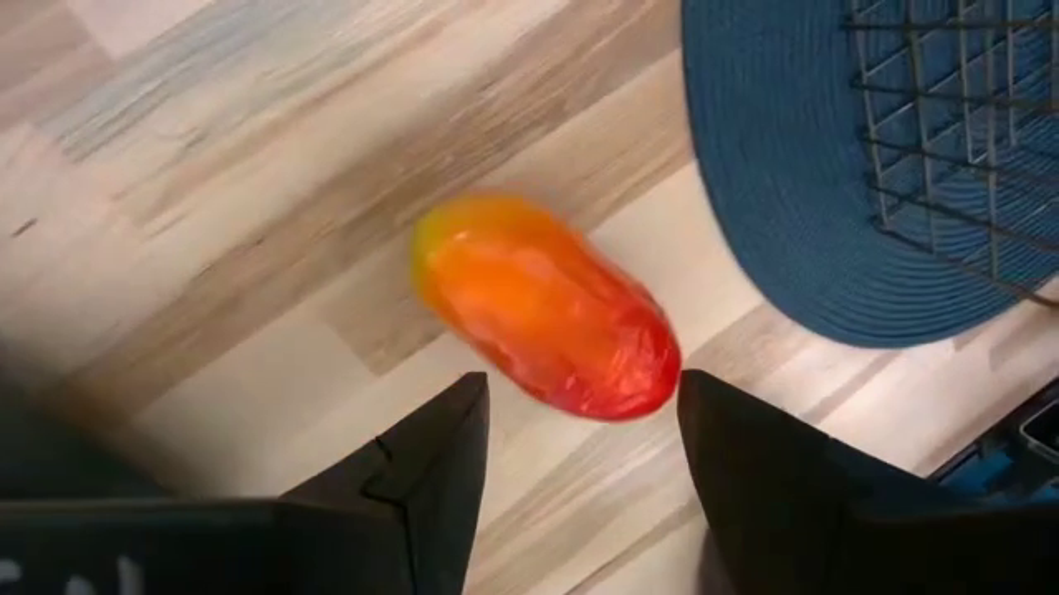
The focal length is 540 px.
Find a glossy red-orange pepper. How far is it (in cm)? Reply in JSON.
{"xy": [546, 306], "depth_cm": 16.7}
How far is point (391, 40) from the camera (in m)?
0.174
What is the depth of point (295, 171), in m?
0.179
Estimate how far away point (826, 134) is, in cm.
24.3
